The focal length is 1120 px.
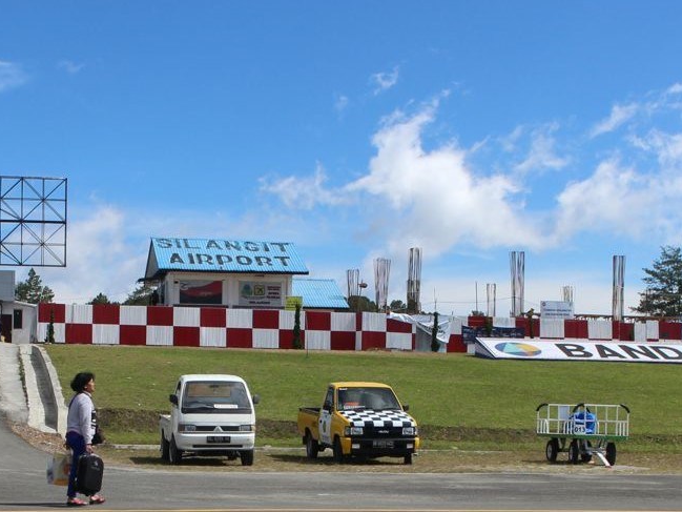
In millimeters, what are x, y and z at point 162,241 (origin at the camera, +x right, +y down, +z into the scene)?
(-10145, -833, 63271)

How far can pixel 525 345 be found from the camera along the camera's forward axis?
42088 millimetres

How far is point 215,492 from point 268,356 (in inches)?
921

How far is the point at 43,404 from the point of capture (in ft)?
84.7

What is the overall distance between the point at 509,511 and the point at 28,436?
12557 mm

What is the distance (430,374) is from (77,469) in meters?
22.8

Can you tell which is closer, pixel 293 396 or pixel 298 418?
pixel 298 418

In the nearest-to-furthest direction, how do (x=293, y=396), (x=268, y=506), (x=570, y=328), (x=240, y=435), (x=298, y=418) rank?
(x=268, y=506) → (x=240, y=435) → (x=298, y=418) → (x=293, y=396) → (x=570, y=328)

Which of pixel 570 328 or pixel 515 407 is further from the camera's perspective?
pixel 570 328

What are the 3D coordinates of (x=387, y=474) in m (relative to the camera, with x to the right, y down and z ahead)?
(0.76, 3.59, 18.41)

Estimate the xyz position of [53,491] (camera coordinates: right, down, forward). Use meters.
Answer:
(-3.62, 2.96, 13.96)

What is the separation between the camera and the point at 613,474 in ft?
63.3

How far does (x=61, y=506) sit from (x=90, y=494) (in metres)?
0.39

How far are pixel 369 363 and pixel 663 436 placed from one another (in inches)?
527

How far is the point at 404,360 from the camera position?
39.1 metres

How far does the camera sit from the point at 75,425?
12.4 m

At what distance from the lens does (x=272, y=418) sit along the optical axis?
24923 millimetres

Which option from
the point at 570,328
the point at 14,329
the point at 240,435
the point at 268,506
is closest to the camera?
the point at 268,506

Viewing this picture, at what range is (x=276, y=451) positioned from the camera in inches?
908

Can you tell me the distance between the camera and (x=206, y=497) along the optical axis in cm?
1367

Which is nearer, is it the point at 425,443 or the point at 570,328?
the point at 425,443

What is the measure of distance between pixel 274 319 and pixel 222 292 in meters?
16.0

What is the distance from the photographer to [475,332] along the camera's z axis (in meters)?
47.7
